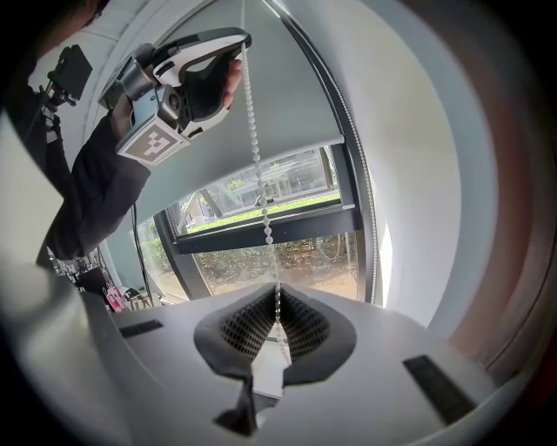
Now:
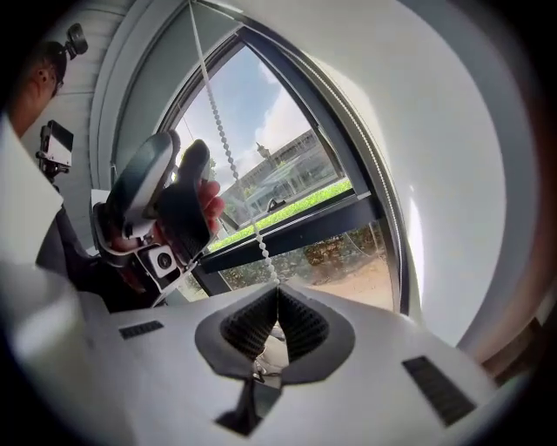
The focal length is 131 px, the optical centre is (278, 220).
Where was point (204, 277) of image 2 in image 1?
[177, 258]
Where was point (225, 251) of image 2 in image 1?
[205, 234]
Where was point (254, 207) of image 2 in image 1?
[239, 200]
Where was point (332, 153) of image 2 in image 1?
[327, 166]
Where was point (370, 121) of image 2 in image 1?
[369, 145]
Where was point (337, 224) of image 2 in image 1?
[321, 227]
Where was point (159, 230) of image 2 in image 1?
moved
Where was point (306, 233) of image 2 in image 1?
[290, 230]
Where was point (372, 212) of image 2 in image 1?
[353, 223]
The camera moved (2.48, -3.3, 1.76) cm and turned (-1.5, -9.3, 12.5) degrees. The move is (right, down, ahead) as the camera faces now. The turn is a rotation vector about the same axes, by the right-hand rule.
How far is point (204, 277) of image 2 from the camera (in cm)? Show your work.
Same point in image 1: (177, 258)
Lens distortion: too large to triangulate
Estimated depth ≈ 68.7 cm
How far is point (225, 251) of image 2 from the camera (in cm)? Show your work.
Same point in image 1: (205, 234)
Lens distortion: too large to triangulate
Estimated depth ≈ 54.6 cm
